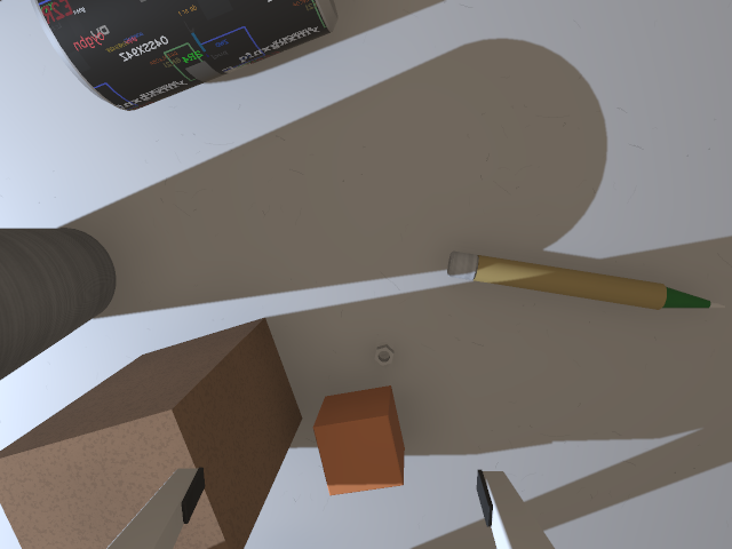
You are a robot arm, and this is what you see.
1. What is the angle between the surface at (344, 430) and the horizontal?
0 degrees.
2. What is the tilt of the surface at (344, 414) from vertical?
0 degrees.
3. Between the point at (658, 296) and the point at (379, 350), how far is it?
14.4 centimeters.
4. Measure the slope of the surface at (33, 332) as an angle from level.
84 degrees.
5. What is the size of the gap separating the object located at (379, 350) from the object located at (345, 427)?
1.4 centimeters.
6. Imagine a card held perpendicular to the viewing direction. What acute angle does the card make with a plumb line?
78 degrees.
